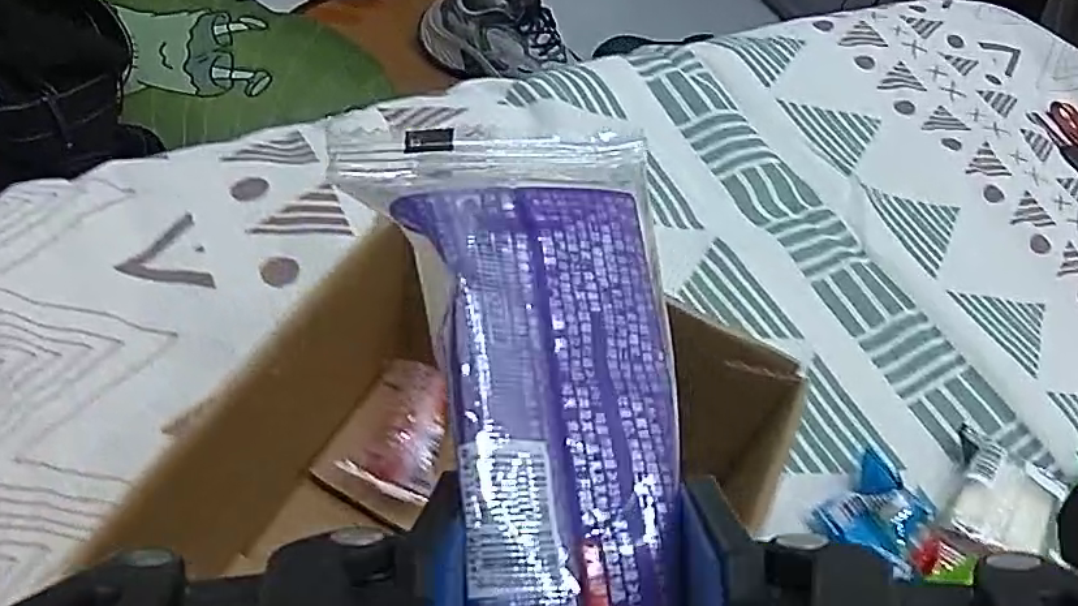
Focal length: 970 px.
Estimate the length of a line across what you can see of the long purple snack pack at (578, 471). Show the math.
Actual size ≈ 3.2 cm
Endpoints: (462, 489), (677, 456)
Apparent size = √((677 - 462)² + (489 - 456)²) = 218 px
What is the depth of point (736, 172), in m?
0.55
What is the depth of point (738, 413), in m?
0.34
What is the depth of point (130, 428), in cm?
34.3
